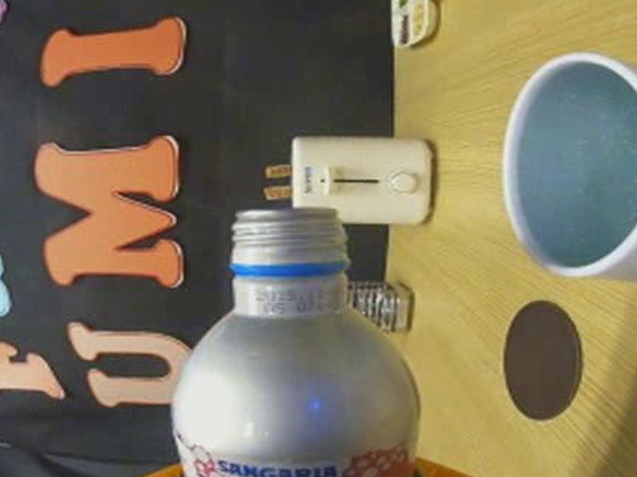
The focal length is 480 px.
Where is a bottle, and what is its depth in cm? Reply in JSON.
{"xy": [295, 408], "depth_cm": 9.6}
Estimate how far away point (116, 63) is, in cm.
57.5
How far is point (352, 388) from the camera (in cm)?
9.9
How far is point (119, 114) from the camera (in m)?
0.62
